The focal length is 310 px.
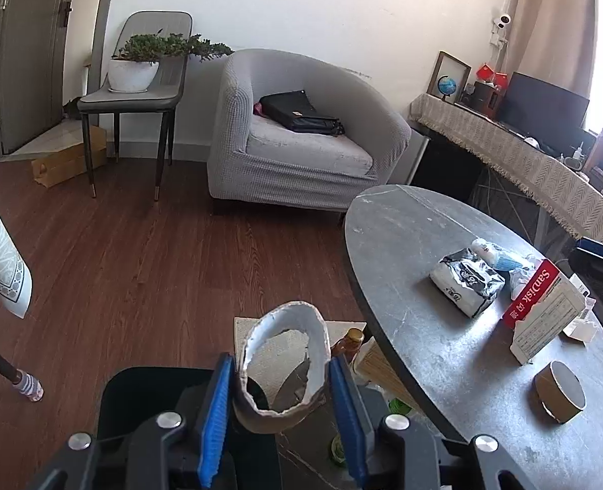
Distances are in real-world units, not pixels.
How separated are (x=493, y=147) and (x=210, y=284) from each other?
4.113 ft

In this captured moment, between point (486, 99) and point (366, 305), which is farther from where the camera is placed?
point (486, 99)

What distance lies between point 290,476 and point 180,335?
459mm

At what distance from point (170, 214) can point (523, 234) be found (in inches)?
66.78

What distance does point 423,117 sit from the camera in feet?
5.181

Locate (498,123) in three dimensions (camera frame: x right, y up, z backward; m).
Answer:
(1.166, 0.757, -1.475)

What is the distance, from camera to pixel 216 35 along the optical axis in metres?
1.226

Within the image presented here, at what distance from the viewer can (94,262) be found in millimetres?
830

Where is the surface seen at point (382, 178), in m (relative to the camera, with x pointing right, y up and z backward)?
(0.320, 0.266, -1.187)

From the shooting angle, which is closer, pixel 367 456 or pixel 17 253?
pixel 367 456

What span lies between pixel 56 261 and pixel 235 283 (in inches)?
24.17

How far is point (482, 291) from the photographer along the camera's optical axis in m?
0.219

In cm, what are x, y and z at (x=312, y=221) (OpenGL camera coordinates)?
(4.9, 10.2, -135.9)

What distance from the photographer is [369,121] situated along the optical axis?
118.8cm

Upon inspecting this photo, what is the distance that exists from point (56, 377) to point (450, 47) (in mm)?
2266

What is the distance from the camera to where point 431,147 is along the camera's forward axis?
1499mm

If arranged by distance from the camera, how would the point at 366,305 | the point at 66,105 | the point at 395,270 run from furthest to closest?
the point at 66,105 → the point at 395,270 → the point at 366,305

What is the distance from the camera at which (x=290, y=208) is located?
140.5cm

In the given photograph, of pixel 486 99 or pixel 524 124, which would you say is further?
pixel 486 99

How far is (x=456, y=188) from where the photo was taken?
1.653m

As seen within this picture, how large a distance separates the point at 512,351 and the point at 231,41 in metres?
1.603

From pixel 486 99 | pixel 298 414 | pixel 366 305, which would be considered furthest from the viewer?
pixel 486 99

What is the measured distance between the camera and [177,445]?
61mm
